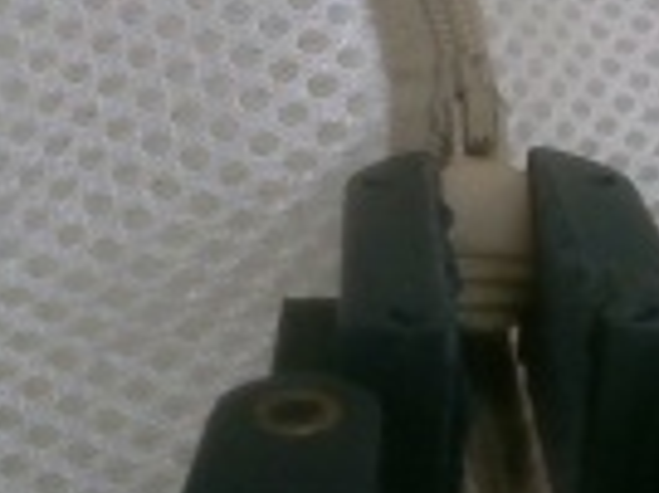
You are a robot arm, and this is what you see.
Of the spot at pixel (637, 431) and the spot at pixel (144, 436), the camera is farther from the spot at pixel (144, 436).
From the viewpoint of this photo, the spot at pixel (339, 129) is 0.096m away.
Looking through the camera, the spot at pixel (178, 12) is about 0.100m away.
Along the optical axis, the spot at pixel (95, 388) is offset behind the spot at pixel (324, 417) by 0.026m.
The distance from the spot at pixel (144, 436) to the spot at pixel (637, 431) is 0.043m.
